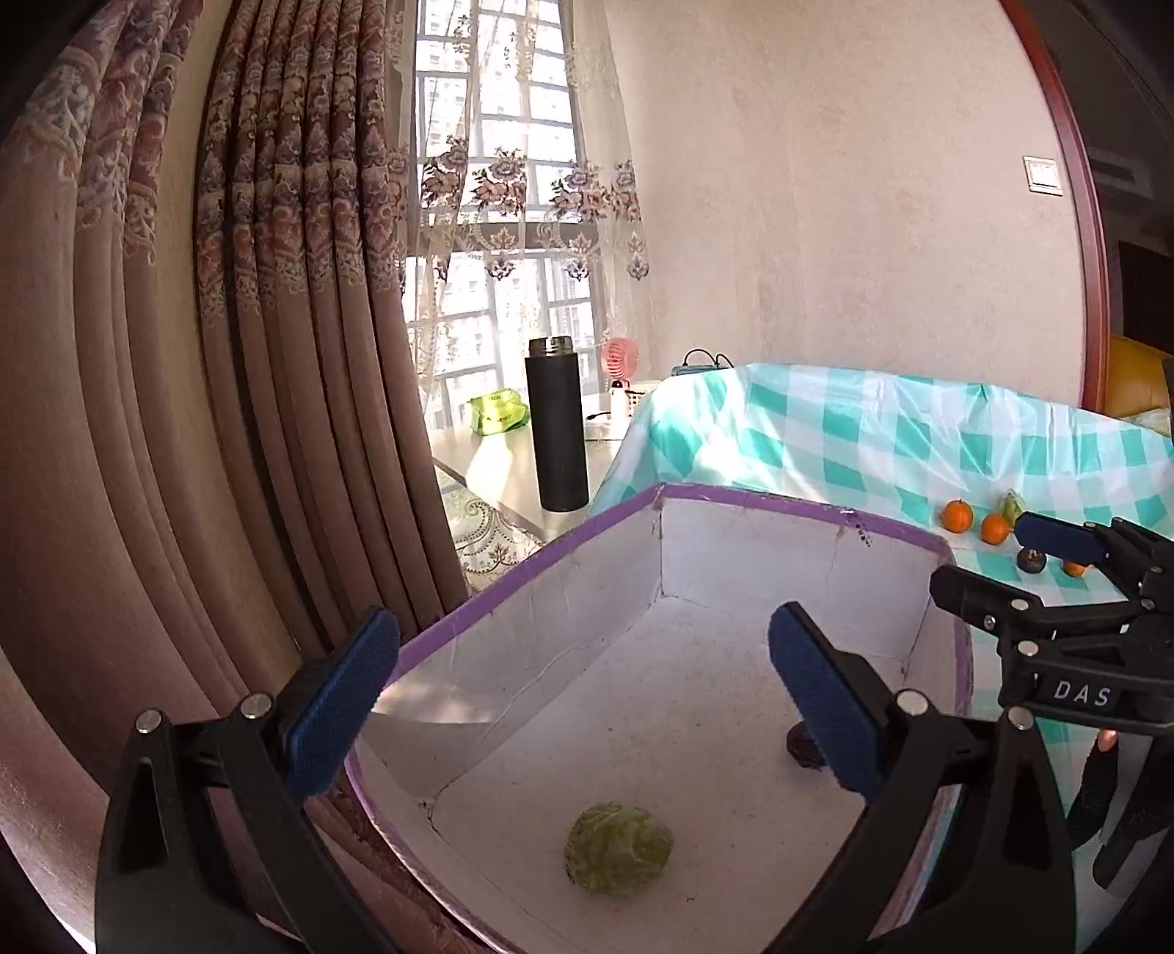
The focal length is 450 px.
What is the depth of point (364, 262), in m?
0.623
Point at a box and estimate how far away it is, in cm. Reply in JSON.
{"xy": [734, 559], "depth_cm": 36.5}
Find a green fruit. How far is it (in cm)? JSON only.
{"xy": [618, 848], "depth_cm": 17.3}
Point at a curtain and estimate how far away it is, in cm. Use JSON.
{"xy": [294, 367], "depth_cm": 57.9}
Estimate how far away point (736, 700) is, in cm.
29.2
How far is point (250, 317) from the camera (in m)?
0.520
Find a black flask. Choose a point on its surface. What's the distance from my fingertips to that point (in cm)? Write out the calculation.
Where the fingertips would meet: at (585, 599), depth ≈ 13.1 cm
Black flask: at (555, 427), depth ≈ 54.7 cm
Forward = object depth - fingertip depth = 54.7 - 13.1 = 41.6 cm
Right of the fingertips ≈ -3.7 cm
Down from the fingertips ≈ -10.1 cm
Distance = √(forward² + right² + down²) = √(41.6² + (-3.7)² + (-10.1)²) = 43.0 cm
